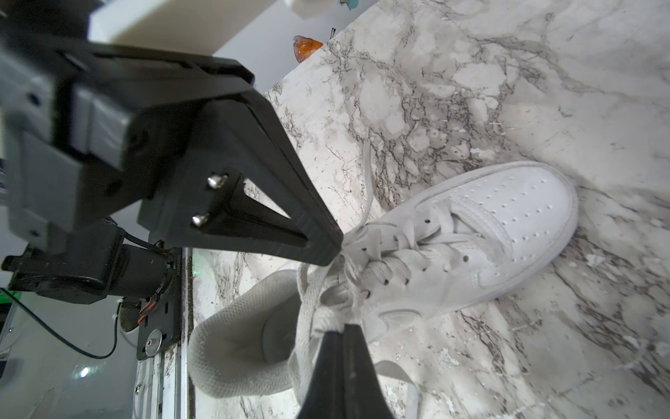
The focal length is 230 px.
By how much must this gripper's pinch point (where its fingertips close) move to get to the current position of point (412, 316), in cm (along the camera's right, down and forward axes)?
(4.8, 1.4, 5.4)

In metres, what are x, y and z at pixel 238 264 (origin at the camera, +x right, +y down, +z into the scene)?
(-0.133, 0.071, 0.316)

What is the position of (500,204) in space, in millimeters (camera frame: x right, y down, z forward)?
(110, -2, 157)

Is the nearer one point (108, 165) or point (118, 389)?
point (108, 165)

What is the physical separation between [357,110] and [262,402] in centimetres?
34.1

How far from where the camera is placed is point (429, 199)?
0.572 feet

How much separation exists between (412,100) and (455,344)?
0.835 feet

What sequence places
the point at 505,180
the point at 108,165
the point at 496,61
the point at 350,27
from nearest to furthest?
the point at 108,165, the point at 505,180, the point at 496,61, the point at 350,27

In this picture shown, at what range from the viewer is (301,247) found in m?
0.105

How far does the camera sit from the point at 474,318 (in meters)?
0.189

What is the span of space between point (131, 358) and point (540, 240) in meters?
0.484

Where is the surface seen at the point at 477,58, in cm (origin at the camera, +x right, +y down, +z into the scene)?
(17.0, -16.8, 28.2)

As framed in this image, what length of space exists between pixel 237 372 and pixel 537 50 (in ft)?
1.299

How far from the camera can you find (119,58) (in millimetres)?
67

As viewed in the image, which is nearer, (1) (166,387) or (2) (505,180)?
(2) (505,180)

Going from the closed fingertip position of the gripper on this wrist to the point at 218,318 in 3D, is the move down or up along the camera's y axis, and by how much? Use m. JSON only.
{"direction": "down", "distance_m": 0.023}

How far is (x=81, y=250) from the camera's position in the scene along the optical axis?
26.4 cm

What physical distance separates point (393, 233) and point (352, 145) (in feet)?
0.599

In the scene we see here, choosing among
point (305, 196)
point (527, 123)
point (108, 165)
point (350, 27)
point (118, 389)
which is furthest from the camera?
point (350, 27)

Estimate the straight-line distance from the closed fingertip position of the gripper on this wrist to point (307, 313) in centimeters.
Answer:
1.7

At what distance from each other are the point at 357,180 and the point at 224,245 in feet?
0.682

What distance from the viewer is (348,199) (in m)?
0.282

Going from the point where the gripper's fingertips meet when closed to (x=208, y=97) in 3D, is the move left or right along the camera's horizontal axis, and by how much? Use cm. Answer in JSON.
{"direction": "left", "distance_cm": 4.1}

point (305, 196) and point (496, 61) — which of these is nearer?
point (305, 196)

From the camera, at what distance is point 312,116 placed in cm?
36.8

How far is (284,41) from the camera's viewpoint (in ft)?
1.542

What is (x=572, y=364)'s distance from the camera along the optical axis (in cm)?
15.7
